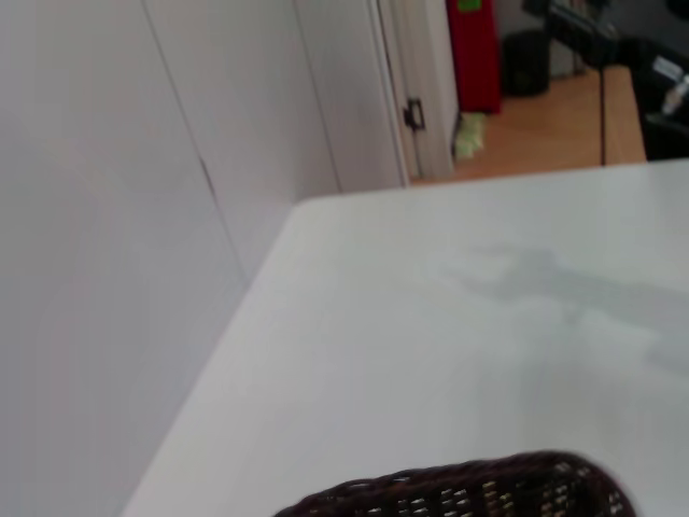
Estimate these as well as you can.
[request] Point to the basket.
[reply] (474,490)
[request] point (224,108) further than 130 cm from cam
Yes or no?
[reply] no
